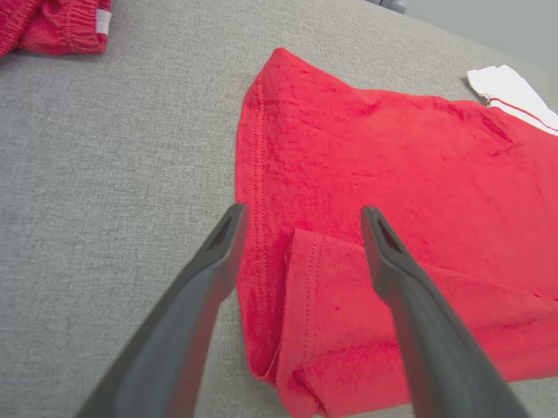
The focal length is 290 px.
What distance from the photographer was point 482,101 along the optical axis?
0.290 meters

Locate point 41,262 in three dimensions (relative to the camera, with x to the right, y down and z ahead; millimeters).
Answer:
(-118, 27, 144)

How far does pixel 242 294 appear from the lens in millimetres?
158

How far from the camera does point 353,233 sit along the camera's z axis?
186 millimetres

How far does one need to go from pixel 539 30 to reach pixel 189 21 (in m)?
0.952

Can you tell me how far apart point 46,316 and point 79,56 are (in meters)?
0.165

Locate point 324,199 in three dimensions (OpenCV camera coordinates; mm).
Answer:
(31, -7, 190)

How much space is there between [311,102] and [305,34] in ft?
0.320

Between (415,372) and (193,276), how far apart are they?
58mm

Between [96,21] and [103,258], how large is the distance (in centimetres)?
16.2

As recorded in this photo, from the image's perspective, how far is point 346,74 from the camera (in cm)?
24.7

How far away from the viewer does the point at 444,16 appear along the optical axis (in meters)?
0.672

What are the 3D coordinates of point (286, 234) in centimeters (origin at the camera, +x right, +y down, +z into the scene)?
(0.5, 1.5, 17.4)

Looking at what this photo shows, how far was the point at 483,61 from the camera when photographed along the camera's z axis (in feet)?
1.134

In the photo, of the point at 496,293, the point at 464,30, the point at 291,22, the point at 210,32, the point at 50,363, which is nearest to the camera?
the point at 50,363

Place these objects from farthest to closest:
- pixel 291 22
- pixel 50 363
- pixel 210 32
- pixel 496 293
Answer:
pixel 291 22
pixel 210 32
pixel 496 293
pixel 50 363

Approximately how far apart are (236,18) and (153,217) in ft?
0.638

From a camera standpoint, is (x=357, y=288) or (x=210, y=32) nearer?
(x=357, y=288)

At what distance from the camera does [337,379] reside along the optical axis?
0.152m

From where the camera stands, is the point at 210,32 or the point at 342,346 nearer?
the point at 342,346

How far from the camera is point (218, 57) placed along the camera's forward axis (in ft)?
0.712

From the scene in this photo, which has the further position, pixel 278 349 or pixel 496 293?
pixel 496 293

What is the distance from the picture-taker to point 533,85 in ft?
1.182
